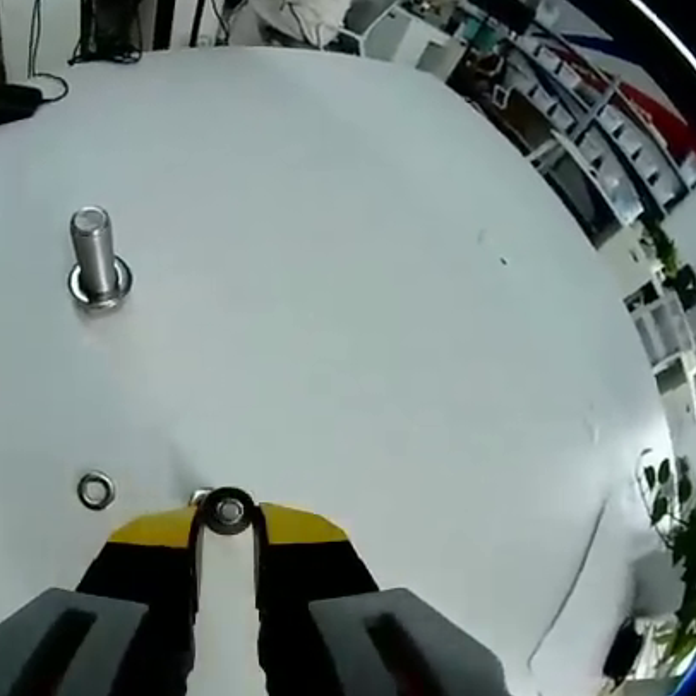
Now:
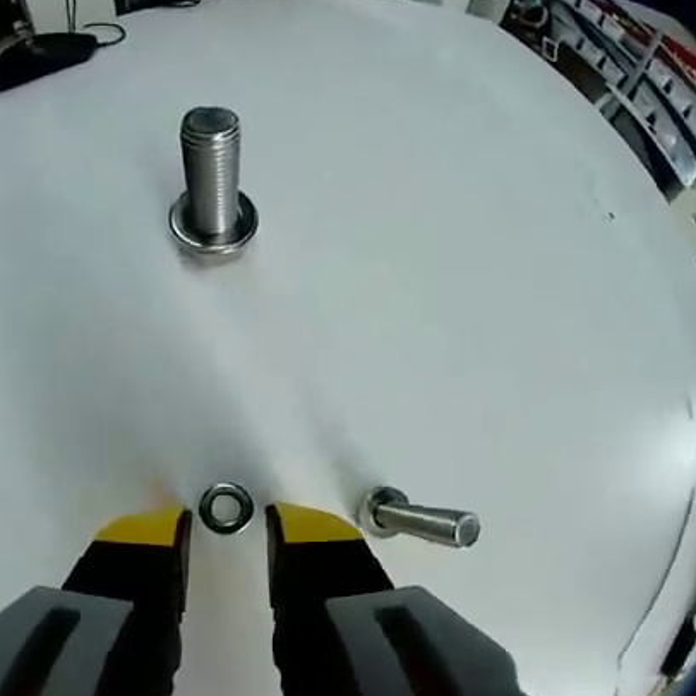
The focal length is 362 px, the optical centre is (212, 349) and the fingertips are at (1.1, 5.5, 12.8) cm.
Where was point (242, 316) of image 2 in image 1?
[116, 354]
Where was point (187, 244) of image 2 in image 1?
[79, 299]
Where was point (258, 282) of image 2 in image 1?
[132, 329]
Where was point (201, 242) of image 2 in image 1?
[90, 298]
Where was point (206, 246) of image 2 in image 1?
[93, 301]
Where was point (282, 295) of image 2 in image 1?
[147, 339]
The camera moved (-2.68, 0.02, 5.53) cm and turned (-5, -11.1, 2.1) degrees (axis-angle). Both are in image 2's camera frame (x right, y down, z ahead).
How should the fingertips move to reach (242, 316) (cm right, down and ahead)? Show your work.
In image 1: (116, 354)
Lens distortion: small
Corrected for the turn = (116, 354) rotated by (5, 11.1, -2.1) degrees = (188, 325)
Shift in x = 188 − 242 = -54 px
Pixels from centre = 188 − 212 = -24 px
Depth = (focal length × move right − pixels from centre × move ahead) / shift = (362 × (-2.68) − (-24) × 5.53) / (-54) = (-970.16 − (-132.72)) / (-54) = -837.44 / (-54) = 15.5 cm
Right of the camera = (x − centre x) × depth / focal length = (242 − 212) × 15.5 / 362 = 1.3 cm
Down from the camera = (y − centre y) × depth / focal length = (316 − 349) × 15.5 / 362 = -1.4 cm
Offset = (right, down, depth) − fingertips = (1.3, -1.4, 15.5) − (1.1, 5.5, 12.8) = (0.2, -6.9, 2.7) cm
Between the fingers? no
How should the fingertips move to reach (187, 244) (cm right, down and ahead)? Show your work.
In image 1: (79, 299)
Lens distortion: too large to triangulate
Estimated depth ≈ 14.0 cm
Right of the camera = (x − centre x) × depth / focal length = (187 − 212) × 14.0 / 362 = -1.0 cm
Down from the camera = (y − centre y) × depth / focal length = (244 − 349) × 14.0 / 362 = -4.1 cm
Offset = (right, down, depth) − fingertips = (-1.0, -4.1, 14.0) − (1.1, 5.5, 12.8) = (-2.1, -9.6, 1.2) cm
Between the fingers? no
